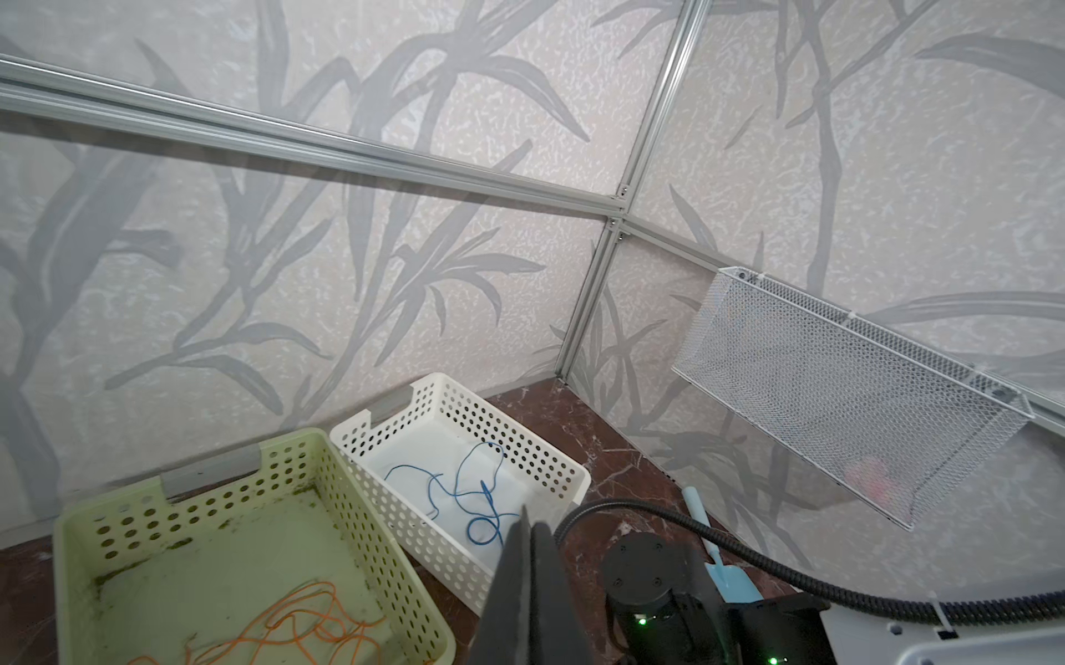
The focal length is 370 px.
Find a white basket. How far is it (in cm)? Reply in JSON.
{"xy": [889, 414], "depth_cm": 48.1}
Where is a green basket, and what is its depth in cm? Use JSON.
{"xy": [168, 573], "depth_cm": 36.6}
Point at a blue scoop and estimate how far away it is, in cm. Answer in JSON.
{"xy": [738, 589], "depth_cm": 53.6}
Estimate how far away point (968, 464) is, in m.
0.437
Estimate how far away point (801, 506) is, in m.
0.632
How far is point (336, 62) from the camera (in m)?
0.377
